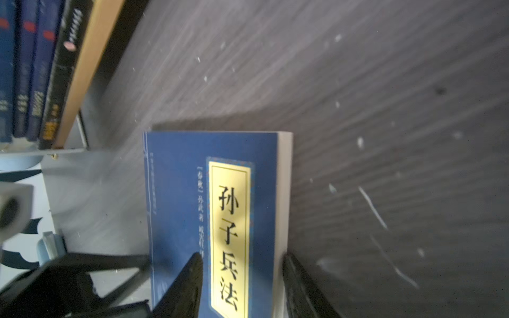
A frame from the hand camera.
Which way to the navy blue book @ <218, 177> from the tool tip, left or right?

left

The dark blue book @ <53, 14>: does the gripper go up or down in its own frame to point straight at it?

up

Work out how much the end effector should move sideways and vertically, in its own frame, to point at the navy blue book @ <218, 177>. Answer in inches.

0.5 to the left, then 1.3 up

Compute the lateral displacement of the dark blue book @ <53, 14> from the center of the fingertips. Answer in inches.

4.8 to the left

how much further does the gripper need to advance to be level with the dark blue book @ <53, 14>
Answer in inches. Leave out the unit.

3.4

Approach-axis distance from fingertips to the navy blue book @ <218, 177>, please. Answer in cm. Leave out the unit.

2.5

